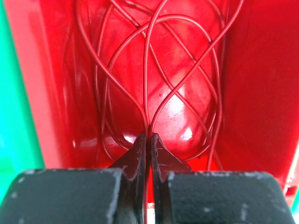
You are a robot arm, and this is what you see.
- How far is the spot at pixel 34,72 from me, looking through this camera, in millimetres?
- ~64 mm
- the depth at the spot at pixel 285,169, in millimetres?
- ~91 mm
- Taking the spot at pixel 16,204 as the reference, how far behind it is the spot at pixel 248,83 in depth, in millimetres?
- ~84 mm
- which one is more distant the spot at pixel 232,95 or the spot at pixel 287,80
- the spot at pixel 232,95
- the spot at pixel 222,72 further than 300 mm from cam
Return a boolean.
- false
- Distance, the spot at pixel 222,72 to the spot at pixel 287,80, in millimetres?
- ~58 mm
